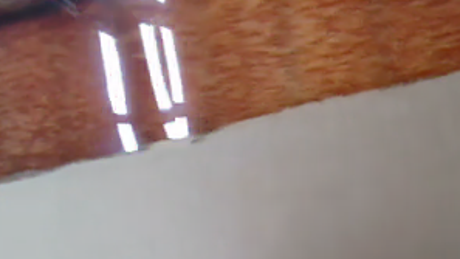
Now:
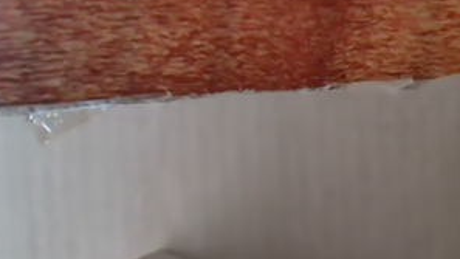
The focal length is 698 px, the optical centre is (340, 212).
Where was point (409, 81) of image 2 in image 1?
[194, 136]
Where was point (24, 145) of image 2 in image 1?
out of view
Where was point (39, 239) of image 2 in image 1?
out of view
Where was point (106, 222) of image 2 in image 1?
out of view
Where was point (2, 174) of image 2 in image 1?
out of view
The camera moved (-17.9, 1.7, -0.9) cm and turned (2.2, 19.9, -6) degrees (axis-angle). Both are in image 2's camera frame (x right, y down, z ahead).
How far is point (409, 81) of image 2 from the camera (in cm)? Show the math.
In image 1: (194, 136)
Lens distortion: small
With the camera's turn undone = (194, 136) rotated by (-2.2, -19.9, 6) degrees = (-80, 123)
Parallax in x = -80 - 409 = -489 px
Pixels from centre = -80 - 340 = -420 px
Depth = (focal length * move right - pixels from centre * move ahead) / parallax = (698 * (-17.9) - (-420) * (-0.9)) / (-489) = (-12494.2 - 378) / (-489) = -12872.2 / (-489) = 26.3 cm
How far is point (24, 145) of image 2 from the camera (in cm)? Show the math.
In image 1: out of view, so can't triangulate
Depth: about 27.5 cm
